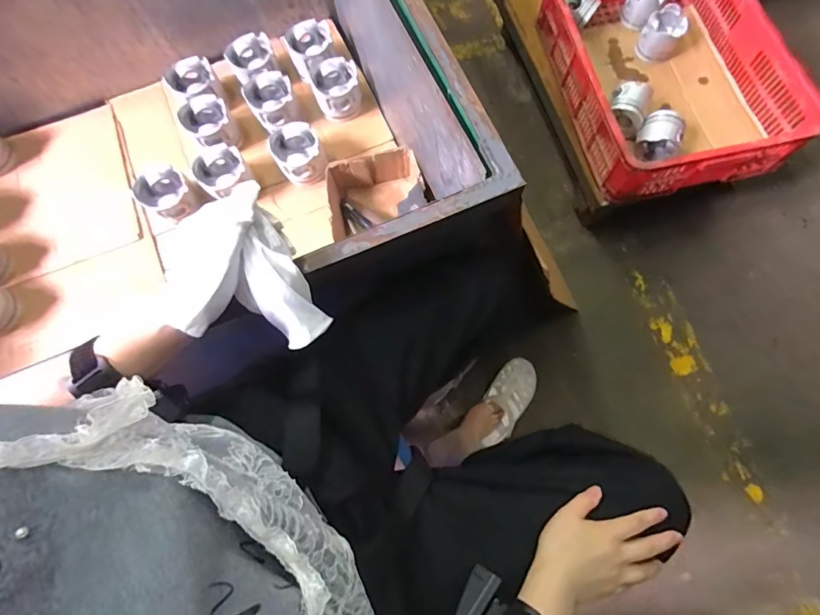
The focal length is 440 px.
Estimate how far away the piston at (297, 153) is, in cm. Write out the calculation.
Edges: (284, 124), (314, 183)
True size ~ 12.8 cm
Size in the image = sqrt((314 - 284)**2 + (183 - 124)**2) = 66 px
Distance from the camera = focal length * true size / size in the image = 440 * 12.8 / 66 = 85.3 cm
